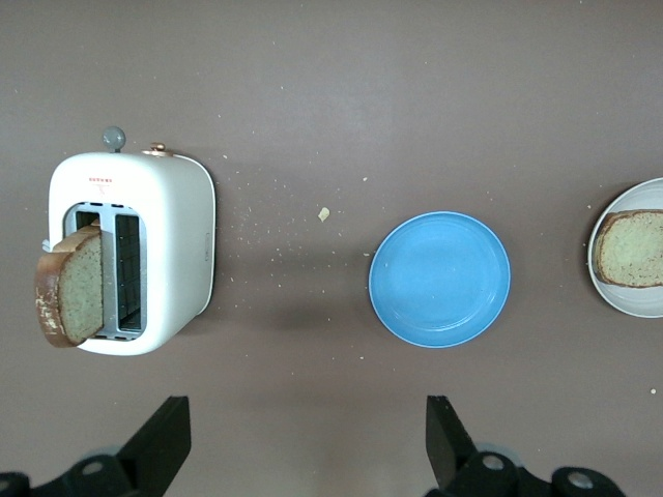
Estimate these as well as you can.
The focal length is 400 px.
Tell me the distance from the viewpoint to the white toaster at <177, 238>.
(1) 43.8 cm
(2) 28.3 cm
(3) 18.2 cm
1
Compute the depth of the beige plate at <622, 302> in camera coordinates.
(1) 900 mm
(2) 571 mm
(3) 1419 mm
2
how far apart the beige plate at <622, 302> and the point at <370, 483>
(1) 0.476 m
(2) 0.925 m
1
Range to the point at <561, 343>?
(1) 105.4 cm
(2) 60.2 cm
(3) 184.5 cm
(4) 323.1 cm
2
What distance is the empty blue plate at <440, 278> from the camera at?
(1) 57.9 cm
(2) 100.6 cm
1
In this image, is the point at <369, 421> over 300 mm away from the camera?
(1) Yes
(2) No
1
